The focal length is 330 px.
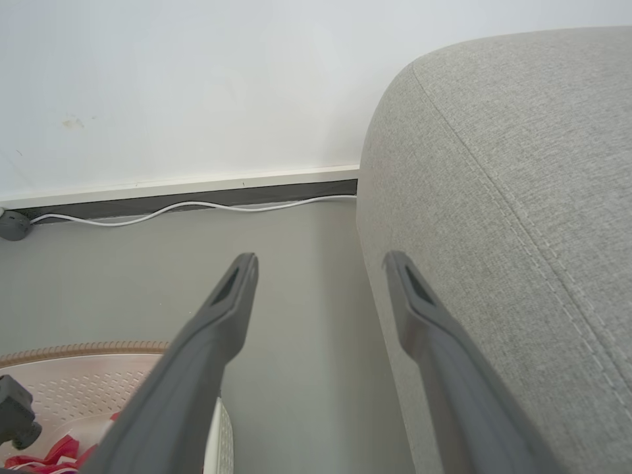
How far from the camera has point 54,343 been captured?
0.431m

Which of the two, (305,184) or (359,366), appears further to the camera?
(305,184)

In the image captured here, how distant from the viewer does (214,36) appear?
1.298 ft

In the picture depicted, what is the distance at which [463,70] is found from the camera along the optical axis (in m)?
0.239

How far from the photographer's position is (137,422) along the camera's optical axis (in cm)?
5.8

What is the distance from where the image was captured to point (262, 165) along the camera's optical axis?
21.49 inches

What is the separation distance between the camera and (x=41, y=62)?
1.299ft

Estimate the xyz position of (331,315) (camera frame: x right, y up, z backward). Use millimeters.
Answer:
(21, -105, -439)

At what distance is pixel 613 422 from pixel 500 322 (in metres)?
0.050

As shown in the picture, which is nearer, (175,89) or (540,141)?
(540,141)

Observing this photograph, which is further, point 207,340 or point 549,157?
point 549,157

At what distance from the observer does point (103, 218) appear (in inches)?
22.85

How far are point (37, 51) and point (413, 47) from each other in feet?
1.570

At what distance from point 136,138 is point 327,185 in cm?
31.4

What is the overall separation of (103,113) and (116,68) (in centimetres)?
7.7

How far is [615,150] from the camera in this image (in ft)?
0.492

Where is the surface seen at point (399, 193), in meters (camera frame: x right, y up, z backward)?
(0.062, 0.032, -0.243)

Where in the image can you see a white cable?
(184, 204)
